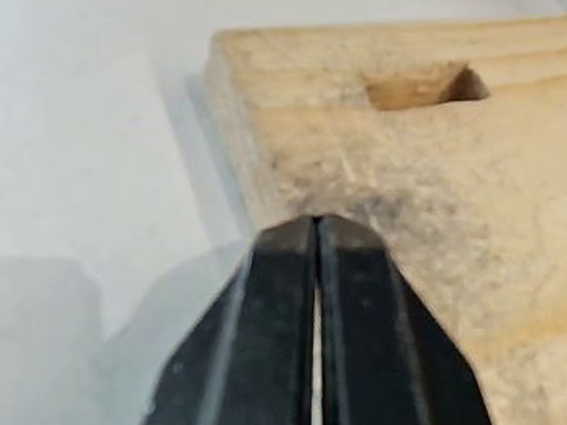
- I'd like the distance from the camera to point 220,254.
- About 117 millimetres
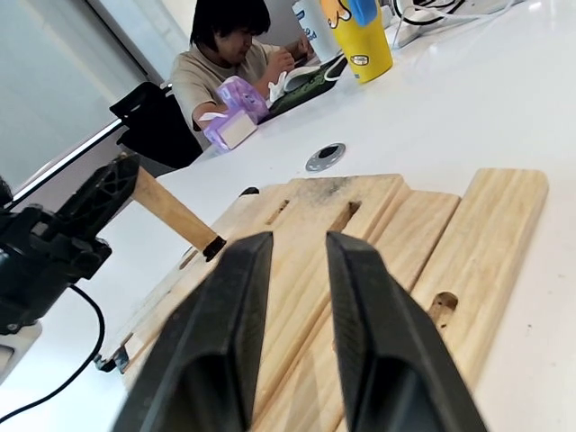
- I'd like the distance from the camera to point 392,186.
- About 203 millimetres
